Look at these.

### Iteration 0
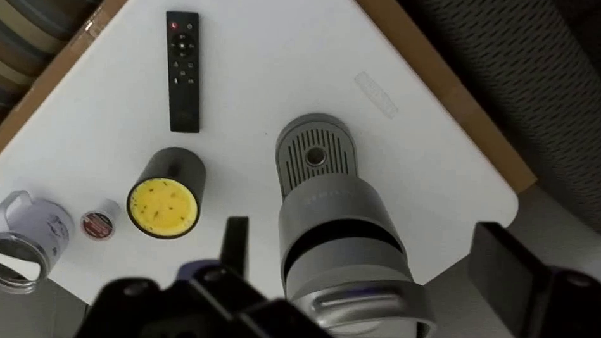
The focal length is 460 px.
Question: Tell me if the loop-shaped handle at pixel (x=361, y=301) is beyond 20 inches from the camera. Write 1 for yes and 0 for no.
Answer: 0

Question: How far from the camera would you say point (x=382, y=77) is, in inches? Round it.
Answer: about 25 inches

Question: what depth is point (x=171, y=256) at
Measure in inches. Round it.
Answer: about 28 inches

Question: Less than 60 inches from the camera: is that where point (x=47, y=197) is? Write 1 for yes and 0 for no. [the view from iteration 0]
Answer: 1


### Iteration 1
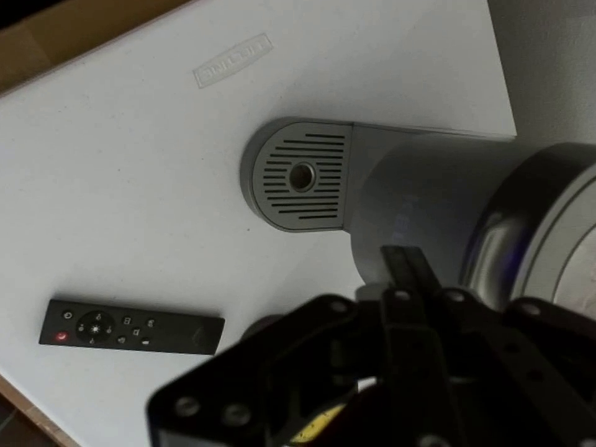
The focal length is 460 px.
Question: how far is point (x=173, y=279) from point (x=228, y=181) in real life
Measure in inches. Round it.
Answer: about 4 inches

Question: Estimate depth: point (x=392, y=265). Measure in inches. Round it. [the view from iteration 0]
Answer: about 13 inches

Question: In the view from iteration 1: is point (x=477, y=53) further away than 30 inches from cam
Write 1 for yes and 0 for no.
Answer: 0

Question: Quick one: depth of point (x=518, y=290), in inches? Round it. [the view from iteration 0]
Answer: about 5 inches

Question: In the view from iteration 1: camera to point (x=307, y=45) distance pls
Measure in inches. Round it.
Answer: about 17 inches

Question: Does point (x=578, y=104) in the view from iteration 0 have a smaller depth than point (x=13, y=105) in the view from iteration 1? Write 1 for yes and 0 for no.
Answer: 0

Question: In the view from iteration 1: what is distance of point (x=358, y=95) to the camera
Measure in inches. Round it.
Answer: about 19 inches

